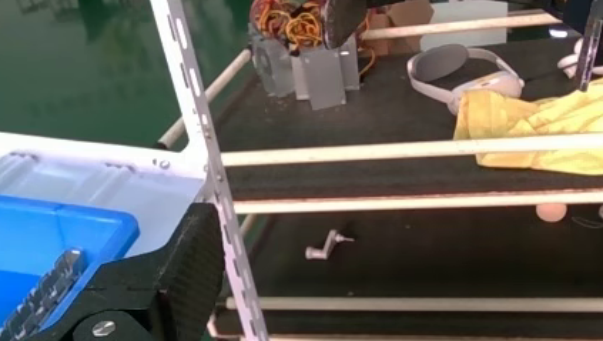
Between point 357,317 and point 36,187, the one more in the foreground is point 36,187.
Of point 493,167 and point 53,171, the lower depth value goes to point 53,171.
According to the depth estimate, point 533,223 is 5.1 ft from the camera.
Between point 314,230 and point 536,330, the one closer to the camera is point 536,330.
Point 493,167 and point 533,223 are 1.6 ft apart.
